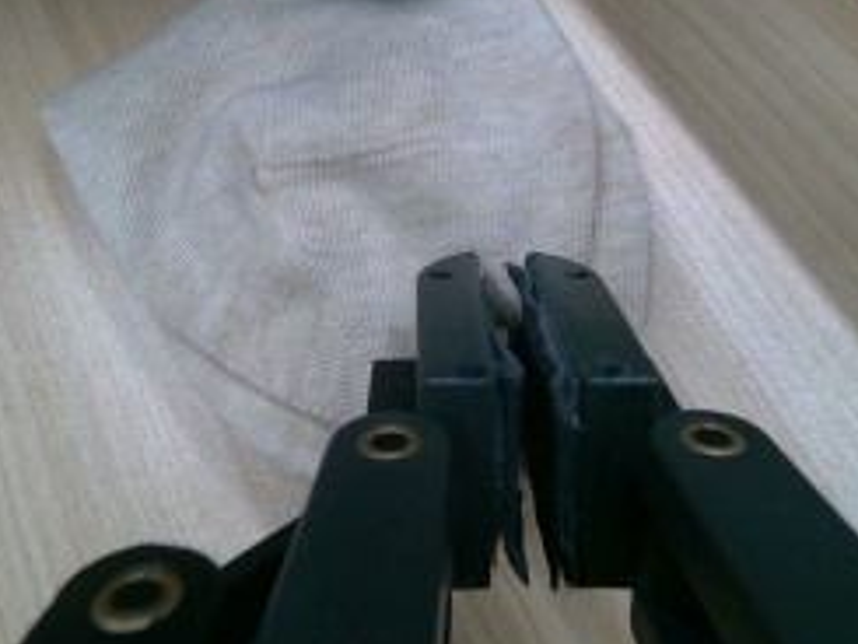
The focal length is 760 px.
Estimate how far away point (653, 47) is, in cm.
14.2
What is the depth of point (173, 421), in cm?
12.1
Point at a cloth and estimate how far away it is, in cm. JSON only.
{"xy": [341, 134], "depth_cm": 10.5}
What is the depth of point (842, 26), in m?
0.140
